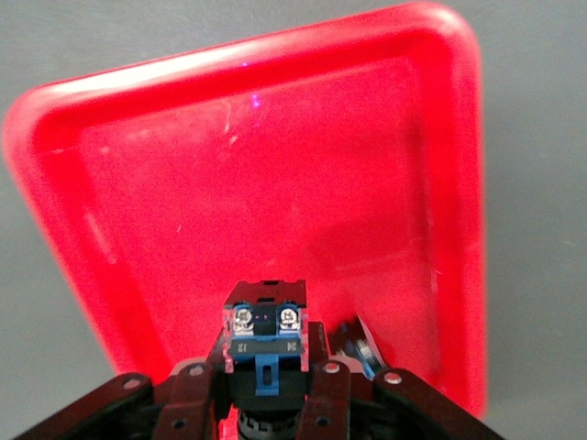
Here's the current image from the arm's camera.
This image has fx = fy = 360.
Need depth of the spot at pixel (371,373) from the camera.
256 millimeters
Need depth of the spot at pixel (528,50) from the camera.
221 millimeters
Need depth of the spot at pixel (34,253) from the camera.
238 millimeters
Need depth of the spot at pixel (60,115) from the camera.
191 millimeters
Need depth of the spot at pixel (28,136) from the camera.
188 millimeters
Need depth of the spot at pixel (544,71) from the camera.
226 millimeters
